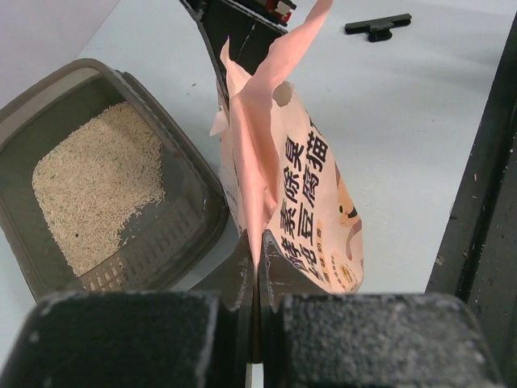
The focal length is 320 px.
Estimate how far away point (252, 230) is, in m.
0.126
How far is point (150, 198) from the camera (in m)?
0.465
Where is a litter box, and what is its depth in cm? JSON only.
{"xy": [171, 234], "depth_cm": 36.4}
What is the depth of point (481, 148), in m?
0.416
